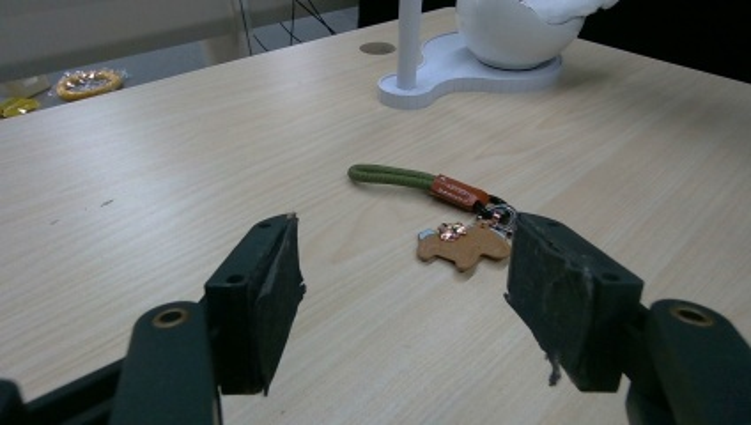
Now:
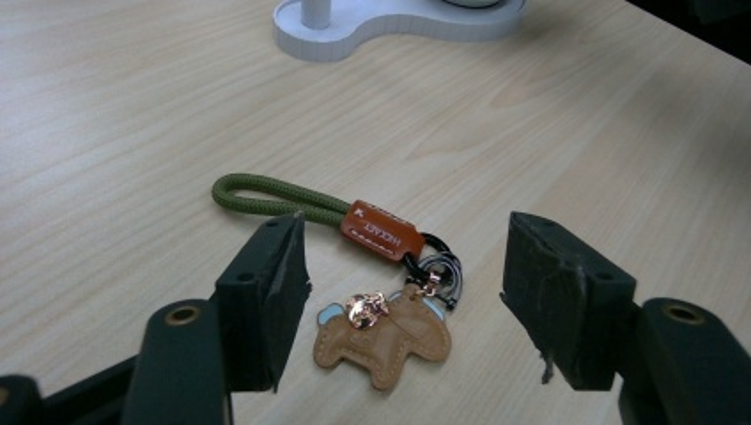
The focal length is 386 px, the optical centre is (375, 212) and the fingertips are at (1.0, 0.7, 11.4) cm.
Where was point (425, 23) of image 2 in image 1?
[484, 82]
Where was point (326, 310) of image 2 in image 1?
[424, 232]
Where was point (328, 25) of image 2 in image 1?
[414, 87]
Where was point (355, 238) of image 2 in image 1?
[441, 193]
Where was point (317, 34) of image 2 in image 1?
[407, 92]
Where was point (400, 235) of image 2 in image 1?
[472, 192]
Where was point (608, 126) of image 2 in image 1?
[638, 136]
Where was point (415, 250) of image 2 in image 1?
[483, 201]
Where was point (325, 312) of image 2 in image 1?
[423, 233]
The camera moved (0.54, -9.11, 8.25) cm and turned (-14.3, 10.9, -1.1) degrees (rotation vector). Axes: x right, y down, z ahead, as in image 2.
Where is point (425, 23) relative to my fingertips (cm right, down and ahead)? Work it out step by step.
In image 1: (484, 82)
Lens distortion: small
With the camera's turn undone = (484, 82) rotated by (14.3, -10.9, 1.1) degrees = (420, -29)
Shift in y = -29 − 23 = -52 px
Pixels from centre = -29 − 212 = -241 px
Depth = (focal length × move down − pixels from centre × move ahead) / shift = (386 × (-9.11) − (-241) × 8.25) / (-52) = (-3516.46 − (-1988.25)) / (-52) = -1528.21 / (-52) = 29.4 cm
Right of the camera = (x − centre x) × depth / focal length = (425 − 375) × 29.4 / 386 = 3.8 cm
Down from the camera = (y − centre y) × depth / focal length = (23 − 212) × 29.4 / 386 = -14.4 cm
From the fingertips = (right, down, depth) − fingertips = (3.8, -14.4, 29.4) − (1.0, 0.7, 11.4) = (2.8, -15.1, 18.0) cm
If I closed now, would that point be between the fingertips? no
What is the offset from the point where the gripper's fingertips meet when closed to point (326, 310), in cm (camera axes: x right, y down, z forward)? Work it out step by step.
In image 1: (424, 232)
Lens distortion: small
With the camera's turn undone = (424, 232) rotated by (14.3, -10.9, 1.1) degrees = (351, 135)
Shift in y = 135 − 310 = -175 px
Pixels from centre = 135 − 212 = -77 px
Depth = (focal length × move down − pixels from centre × move ahead) / shift = (386 × (-9.11) − (-77) × 8.25) / (-175) = (-3516.46 − (-635.25)) / (-175) = -2881.21 / (-175) = 16.5 cm
Right of the camera = (x − centre x) × depth / focal length = (326 − 375) × 16.5 / 386 = -2.1 cm
Down from the camera = (y − centre y) × depth / focal length = (310 − 212) × 16.5 / 386 = 4.2 cm
From the fingertips = (right, down, depth) − fingertips = (-2.1, 4.2, 16.5) − (1.0, 0.7, 11.4) = (-3.1, 3.5, 5.1) cm
If I closed now, would that point be between the fingertips? no
